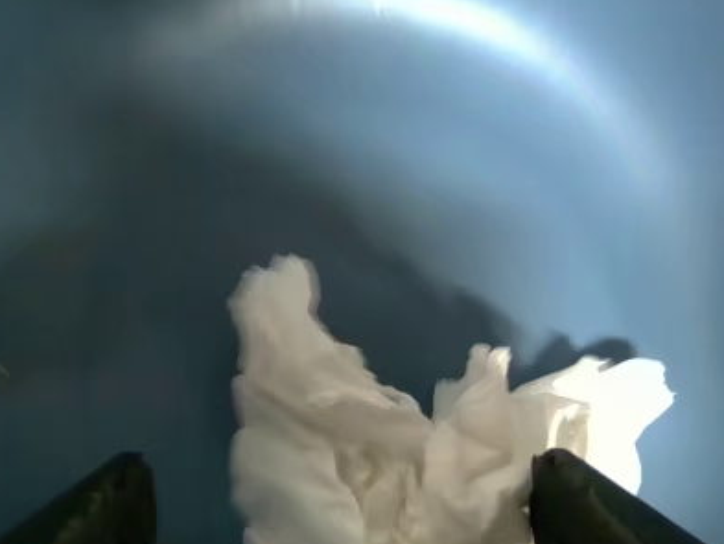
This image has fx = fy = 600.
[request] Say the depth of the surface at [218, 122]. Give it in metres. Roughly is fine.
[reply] Close to 0.13 metres.
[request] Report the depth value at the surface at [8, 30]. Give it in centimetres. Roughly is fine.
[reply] The depth is 10 centimetres.
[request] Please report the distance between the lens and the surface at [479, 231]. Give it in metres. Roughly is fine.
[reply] Around 0.13 metres.
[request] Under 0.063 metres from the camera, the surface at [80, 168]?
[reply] nope
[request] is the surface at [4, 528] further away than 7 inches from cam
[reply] nope
